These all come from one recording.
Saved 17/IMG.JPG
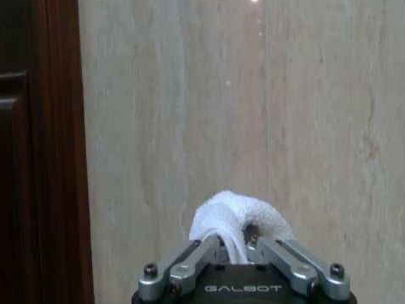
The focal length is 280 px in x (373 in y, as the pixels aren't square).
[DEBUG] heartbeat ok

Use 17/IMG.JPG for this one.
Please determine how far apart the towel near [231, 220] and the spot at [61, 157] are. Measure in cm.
28.1 cm

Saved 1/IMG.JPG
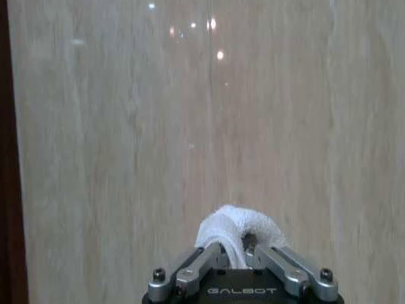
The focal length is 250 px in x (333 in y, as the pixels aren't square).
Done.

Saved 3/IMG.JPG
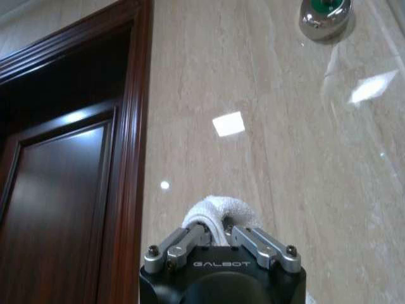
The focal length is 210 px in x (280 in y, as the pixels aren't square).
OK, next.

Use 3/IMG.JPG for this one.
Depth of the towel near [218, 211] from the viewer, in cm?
18.7 cm

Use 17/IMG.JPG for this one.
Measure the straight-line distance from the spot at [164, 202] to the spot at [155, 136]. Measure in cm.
6.5 cm

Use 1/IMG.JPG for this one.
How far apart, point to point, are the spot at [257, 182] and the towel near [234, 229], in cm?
9.4 cm

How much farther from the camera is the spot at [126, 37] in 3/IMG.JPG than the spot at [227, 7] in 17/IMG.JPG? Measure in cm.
28.9 cm

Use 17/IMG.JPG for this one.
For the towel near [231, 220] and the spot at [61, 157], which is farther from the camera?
the spot at [61, 157]

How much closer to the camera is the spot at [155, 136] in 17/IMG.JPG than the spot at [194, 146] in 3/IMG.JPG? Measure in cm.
6.3 cm

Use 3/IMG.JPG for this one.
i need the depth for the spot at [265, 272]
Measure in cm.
12.3 cm

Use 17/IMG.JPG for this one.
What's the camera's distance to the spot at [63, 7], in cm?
35.8 cm

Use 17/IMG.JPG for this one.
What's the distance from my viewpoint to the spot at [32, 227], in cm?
54.0 cm

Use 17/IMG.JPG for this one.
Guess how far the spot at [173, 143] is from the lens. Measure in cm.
35.1 cm

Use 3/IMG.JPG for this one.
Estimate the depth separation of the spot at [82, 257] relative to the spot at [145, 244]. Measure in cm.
13.7 cm

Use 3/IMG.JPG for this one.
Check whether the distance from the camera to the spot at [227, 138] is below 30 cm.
nope

